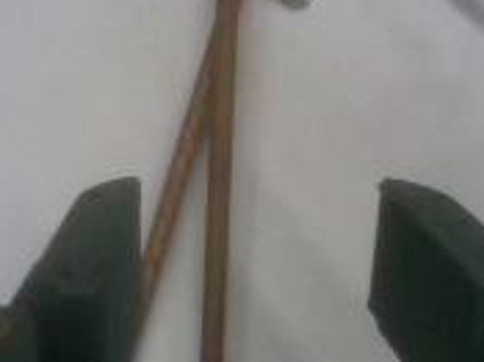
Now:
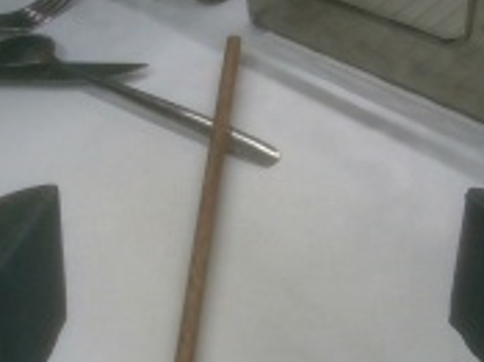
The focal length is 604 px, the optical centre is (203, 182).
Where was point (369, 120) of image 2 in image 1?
out of view
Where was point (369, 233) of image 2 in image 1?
[396, 121]
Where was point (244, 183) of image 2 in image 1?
[264, 26]
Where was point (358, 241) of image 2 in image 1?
[381, 129]
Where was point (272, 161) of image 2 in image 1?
[302, 4]
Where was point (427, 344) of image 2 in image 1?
hidden
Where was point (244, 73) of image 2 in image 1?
out of view
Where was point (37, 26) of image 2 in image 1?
out of view
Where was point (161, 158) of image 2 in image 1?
out of view
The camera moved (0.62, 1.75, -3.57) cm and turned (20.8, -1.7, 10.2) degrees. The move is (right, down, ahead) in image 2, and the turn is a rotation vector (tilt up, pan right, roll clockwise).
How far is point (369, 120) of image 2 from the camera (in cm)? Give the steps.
Same point in image 1: out of view, so can't triangulate
Estimated depth ≈ 24.2 cm
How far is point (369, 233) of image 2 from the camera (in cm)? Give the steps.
Same point in image 1: (396, 121)
Lens distortion: small
With the camera's turn undone = (396, 121) rotated by (-20.8, 1.7, -10.2) degrees = (426, 307)
Disparity in y = 307 - 233 = 74 px
Pixels from centre = 307 - 182 = 125 px
Depth = (focal length × move down - pixels from centre × move ahead) / disparity = (604 × 1.75 - 125 × (-3.57)) / 74 = (1057 - (-446.25)) / 74 = 1503.25 / 74 = 20.3 cm
